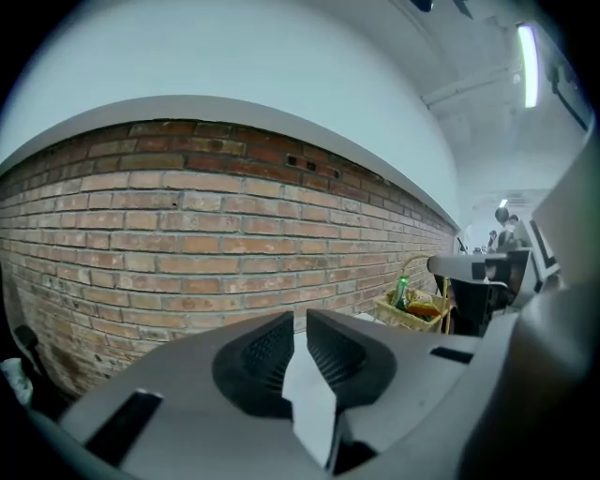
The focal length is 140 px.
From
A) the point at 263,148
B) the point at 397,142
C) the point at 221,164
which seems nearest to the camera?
the point at 221,164

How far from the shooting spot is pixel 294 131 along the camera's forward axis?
360mm

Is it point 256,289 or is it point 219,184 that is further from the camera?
point 256,289

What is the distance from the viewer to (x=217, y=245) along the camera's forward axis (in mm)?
364

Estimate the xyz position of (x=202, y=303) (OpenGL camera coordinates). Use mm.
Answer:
(-282, -181, -346)

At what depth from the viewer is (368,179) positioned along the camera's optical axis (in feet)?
2.015

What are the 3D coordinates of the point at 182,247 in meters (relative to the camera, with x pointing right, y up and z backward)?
(-0.317, -0.018, -0.321)

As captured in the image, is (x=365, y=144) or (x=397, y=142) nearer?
(x=365, y=144)

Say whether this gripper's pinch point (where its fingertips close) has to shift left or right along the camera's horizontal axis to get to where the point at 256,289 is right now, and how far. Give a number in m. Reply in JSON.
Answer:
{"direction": "left", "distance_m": 0.139}

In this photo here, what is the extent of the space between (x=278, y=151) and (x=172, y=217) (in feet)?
1.238

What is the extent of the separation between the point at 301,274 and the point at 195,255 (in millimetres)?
334

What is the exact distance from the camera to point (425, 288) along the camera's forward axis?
1.070 m

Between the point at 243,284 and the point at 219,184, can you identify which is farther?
the point at 243,284

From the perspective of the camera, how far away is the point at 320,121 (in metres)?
0.319

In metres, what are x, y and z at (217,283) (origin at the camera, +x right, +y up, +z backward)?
(-0.233, -0.122, -0.366)

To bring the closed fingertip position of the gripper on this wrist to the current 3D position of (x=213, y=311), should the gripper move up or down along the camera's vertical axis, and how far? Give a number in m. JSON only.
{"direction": "down", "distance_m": 0.158}

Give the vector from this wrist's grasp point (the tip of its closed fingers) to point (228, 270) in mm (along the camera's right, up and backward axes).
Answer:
(-211, -31, -268)

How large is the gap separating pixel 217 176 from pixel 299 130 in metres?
0.274

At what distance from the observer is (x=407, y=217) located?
2.637 ft

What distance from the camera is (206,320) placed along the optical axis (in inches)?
13.80

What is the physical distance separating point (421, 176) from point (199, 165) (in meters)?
1.053

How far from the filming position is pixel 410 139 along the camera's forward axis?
1.888ft

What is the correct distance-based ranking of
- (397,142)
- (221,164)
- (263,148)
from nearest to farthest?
1. (221,164)
2. (263,148)
3. (397,142)

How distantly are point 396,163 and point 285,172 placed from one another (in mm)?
474

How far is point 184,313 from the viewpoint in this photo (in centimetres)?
32.1

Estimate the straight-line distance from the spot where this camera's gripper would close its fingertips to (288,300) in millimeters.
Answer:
387

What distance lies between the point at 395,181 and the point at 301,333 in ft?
2.723
